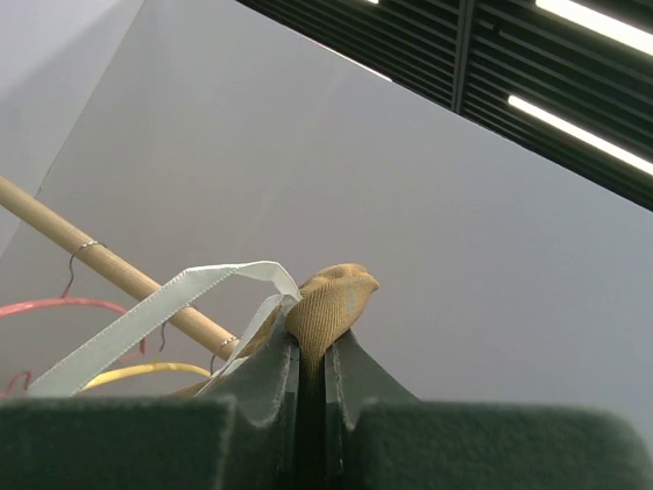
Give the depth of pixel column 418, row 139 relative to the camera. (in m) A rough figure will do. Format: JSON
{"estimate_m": 0.70}
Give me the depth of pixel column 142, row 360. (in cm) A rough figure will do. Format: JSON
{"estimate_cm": 78}
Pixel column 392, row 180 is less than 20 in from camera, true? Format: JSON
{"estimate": false}
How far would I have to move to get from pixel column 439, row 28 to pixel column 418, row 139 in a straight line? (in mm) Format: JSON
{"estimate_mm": 2288}
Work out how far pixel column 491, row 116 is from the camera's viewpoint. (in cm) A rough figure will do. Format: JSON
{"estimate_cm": 314}
